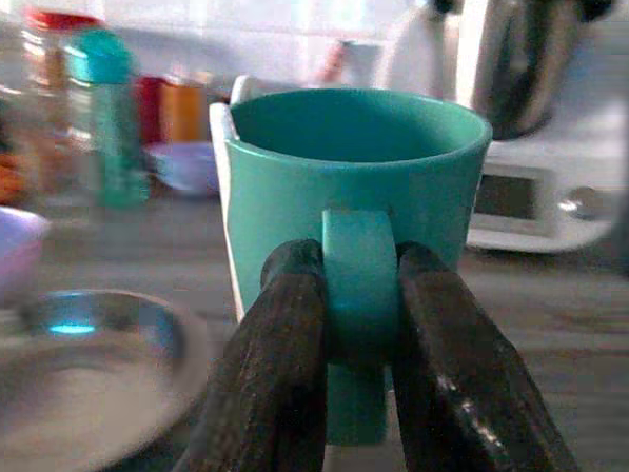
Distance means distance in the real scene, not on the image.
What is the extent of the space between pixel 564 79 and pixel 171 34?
2.058 ft

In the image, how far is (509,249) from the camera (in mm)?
460

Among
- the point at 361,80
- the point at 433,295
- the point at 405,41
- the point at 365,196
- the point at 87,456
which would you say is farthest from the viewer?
the point at 361,80

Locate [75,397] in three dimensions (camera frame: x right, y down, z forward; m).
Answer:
(-0.129, 0.087, 0.229)

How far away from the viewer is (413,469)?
0.07 meters

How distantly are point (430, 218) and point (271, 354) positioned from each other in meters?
0.06

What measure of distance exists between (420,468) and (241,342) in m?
0.04

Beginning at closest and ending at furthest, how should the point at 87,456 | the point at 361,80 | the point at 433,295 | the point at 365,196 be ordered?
the point at 433,295
the point at 365,196
the point at 87,456
the point at 361,80

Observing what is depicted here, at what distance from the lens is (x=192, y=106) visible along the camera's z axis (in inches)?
27.14

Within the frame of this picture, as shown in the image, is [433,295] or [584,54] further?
[584,54]

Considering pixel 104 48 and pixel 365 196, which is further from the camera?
pixel 104 48

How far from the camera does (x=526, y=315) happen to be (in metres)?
0.36

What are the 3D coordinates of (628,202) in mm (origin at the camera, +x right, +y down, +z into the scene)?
(333, -35, 460)

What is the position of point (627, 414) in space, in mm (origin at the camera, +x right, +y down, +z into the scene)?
(186, 106, 259)

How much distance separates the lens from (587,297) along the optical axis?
40.5 centimetres

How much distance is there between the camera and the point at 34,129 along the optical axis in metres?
0.43

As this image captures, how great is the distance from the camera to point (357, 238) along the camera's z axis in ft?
0.28

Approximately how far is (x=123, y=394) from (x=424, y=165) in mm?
210

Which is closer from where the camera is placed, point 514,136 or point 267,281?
point 267,281

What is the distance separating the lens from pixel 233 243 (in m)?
0.13

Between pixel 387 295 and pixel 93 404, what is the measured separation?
0.21 metres

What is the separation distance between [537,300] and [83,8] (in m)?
0.85

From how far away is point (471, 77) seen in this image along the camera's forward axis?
50.9cm
